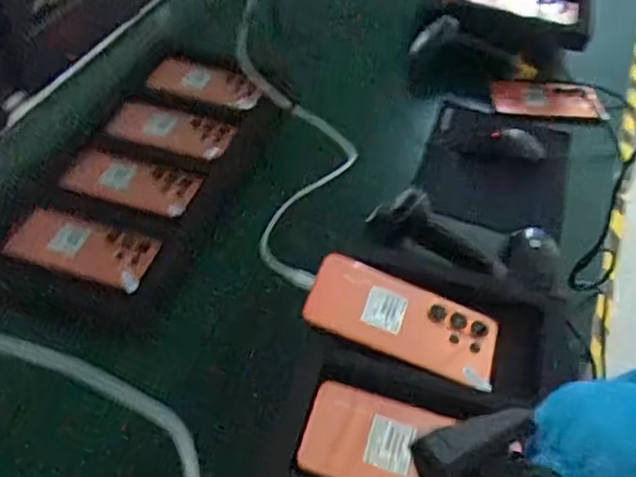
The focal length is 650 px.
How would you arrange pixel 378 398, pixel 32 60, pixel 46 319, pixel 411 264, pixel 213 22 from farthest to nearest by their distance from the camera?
pixel 32 60 > pixel 213 22 > pixel 411 264 > pixel 46 319 > pixel 378 398

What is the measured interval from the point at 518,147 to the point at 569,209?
0.568 feet

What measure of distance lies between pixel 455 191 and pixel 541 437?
27.36 inches

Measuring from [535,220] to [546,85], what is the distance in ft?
0.696

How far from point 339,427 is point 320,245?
0.965 feet

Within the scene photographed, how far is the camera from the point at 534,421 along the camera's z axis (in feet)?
1.260

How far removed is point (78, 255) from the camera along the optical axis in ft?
2.393

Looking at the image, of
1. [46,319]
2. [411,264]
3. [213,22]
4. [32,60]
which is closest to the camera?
[46,319]

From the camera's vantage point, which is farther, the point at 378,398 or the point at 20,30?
the point at 20,30

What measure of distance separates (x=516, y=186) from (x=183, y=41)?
0.542 meters

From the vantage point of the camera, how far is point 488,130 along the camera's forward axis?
3.016ft

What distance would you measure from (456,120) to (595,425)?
656 millimetres

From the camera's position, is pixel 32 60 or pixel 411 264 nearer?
pixel 411 264

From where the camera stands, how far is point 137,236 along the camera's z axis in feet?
2.488

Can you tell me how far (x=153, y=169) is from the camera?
0.822m

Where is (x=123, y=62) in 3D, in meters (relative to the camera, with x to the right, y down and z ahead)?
(-0.273, -0.247, 0.917)

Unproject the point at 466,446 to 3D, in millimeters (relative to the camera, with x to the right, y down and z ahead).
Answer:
(83, 116, 363)

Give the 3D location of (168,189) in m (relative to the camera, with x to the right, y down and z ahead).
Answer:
(-0.185, -0.060, 0.806)

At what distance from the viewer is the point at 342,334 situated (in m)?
0.560

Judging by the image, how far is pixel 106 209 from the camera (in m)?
0.782

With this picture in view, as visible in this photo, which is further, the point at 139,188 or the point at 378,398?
the point at 139,188

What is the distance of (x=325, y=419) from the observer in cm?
52.0

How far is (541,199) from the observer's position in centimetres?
101.0
